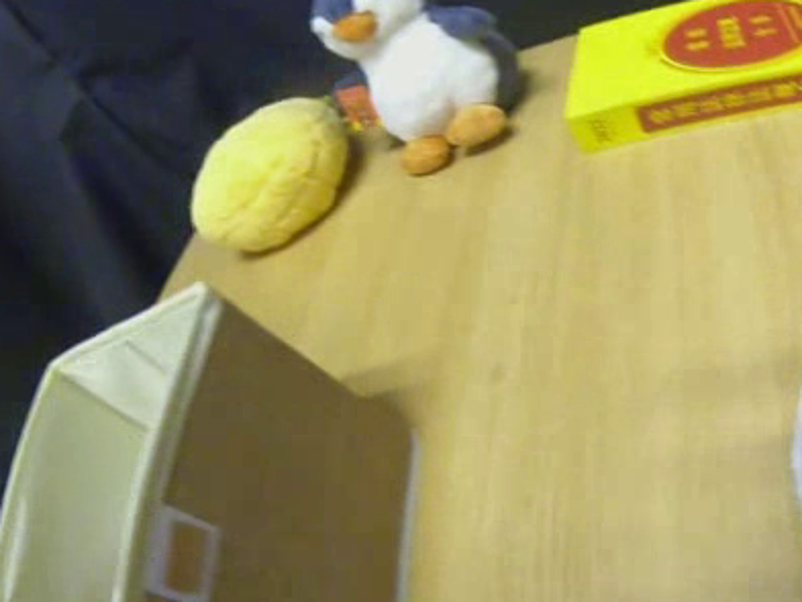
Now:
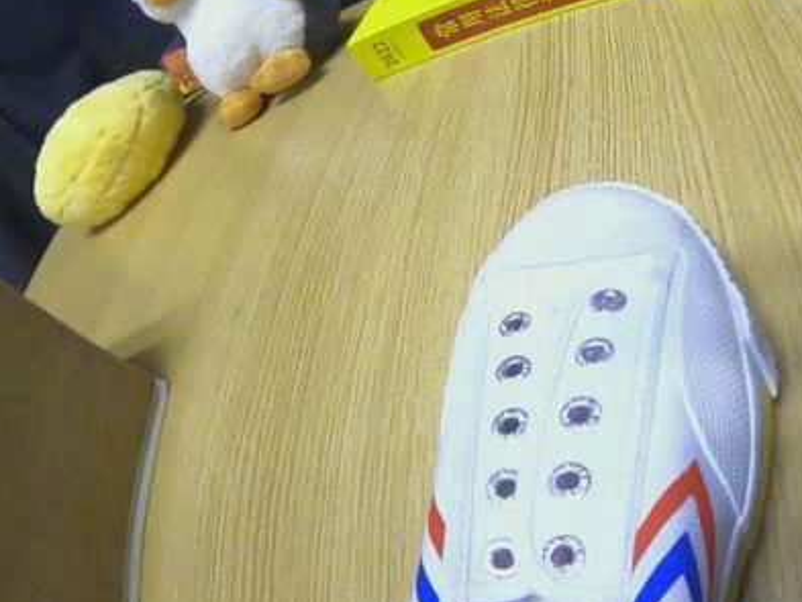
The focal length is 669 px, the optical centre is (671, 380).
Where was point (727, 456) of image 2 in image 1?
out of view
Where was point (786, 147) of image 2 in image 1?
out of view
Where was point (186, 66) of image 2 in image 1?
[366, 105]
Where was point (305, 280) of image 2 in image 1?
[574, 351]
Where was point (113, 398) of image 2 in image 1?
[385, 449]
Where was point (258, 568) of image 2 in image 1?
[568, 601]
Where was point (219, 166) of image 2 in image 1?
[412, 213]
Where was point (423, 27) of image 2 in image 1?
[640, 112]
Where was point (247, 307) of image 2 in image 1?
[508, 368]
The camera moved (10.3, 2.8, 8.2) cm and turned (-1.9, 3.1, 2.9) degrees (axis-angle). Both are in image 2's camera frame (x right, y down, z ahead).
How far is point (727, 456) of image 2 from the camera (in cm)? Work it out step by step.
In image 1: out of view, so can't triangulate
Estimated depth ≈ 15.2 cm
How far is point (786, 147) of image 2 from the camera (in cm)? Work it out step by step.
In image 1: out of view, so can't triangulate
Estimated depth ≈ 24.9 cm
